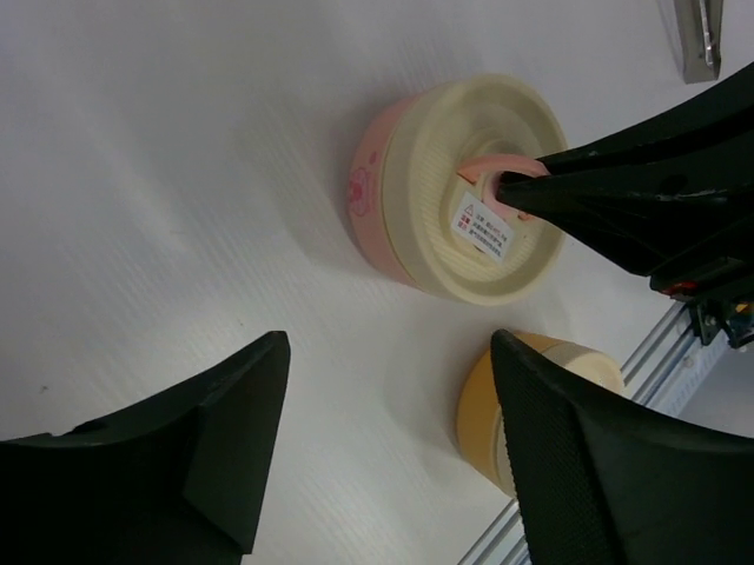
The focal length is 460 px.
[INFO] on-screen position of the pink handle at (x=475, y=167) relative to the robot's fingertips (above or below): above
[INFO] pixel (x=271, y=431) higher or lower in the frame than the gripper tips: lower
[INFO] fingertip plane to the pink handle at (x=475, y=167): 9.8 cm
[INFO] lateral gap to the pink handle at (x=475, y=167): right 4.1 cm
